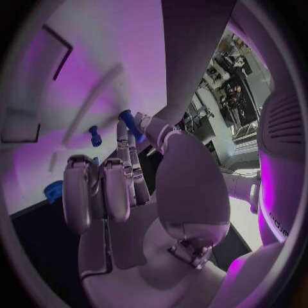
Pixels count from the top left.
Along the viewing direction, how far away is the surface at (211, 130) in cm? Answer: Maybe 124.8 cm.
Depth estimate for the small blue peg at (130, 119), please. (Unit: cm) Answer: Looks like 11.6 cm.
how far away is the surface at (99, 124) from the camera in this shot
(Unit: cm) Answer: Close to 10.4 cm.
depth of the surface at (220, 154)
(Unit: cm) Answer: It's 246.0 cm away.
